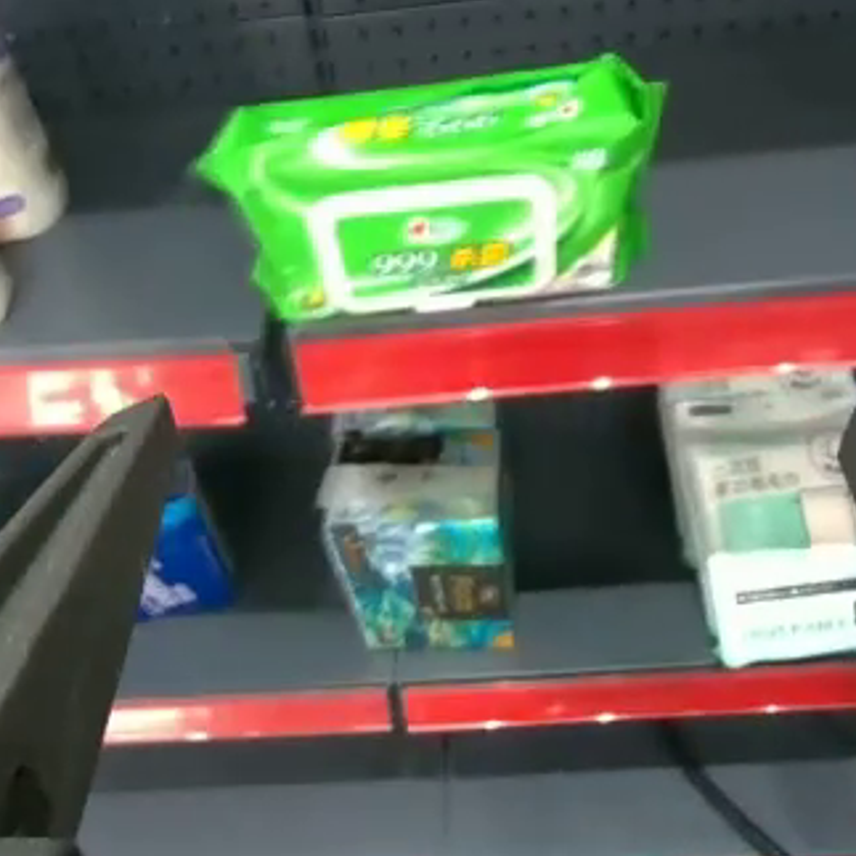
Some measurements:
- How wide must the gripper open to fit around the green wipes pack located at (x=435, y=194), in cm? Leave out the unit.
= 10.8
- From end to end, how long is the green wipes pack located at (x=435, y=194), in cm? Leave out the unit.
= 18.8
